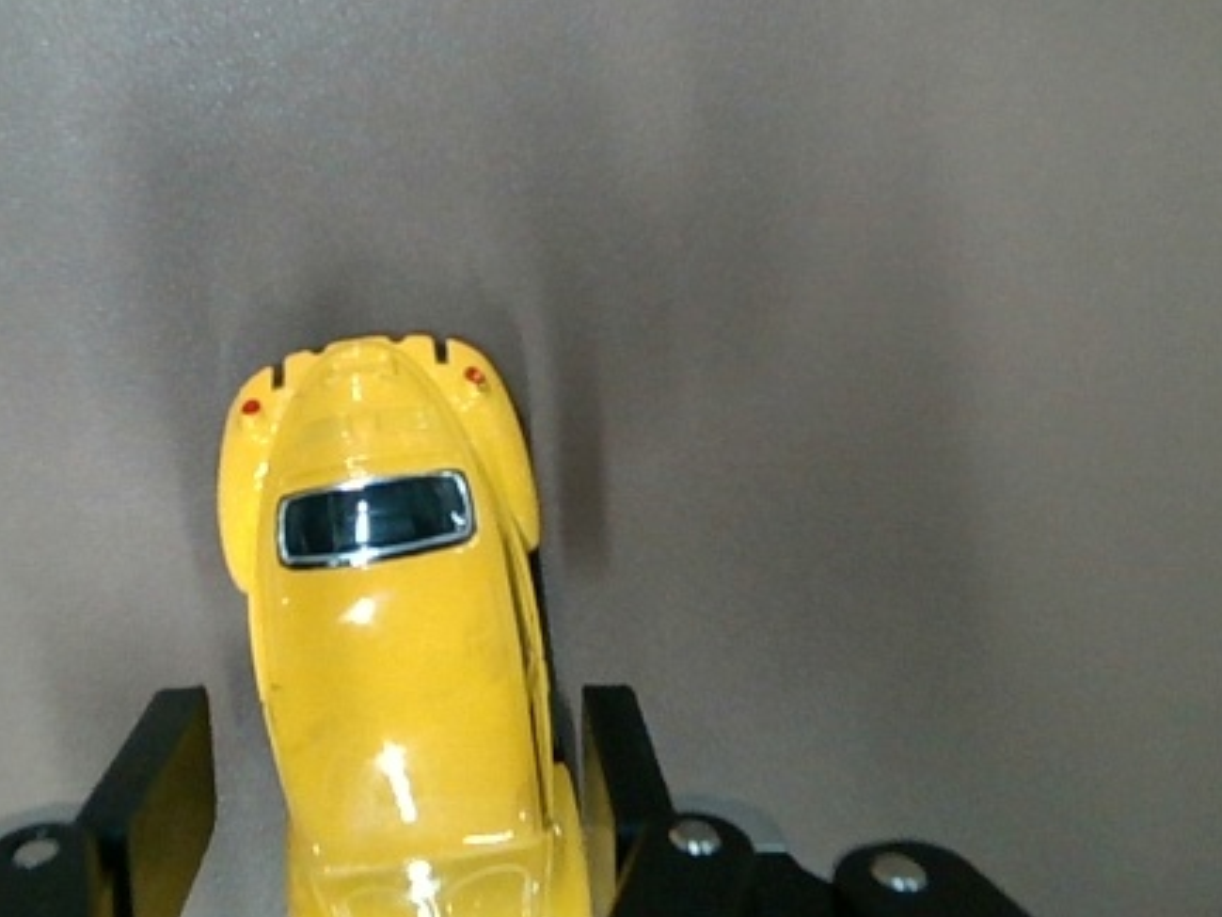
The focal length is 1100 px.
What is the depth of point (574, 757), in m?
0.190
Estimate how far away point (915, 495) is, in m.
0.183
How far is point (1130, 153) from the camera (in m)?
0.176
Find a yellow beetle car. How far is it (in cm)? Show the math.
Position in the image: (379, 498)
Endpoints: (256, 687), (544, 646)
Span in pixels = sqrt((544 - 256)^2 + (687 - 646)^2) = 291 px
True span: about 4.2 cm
Depth = focal length * true span / span in pixels = 1100 * 4.2 / 291 = 15.9 cm
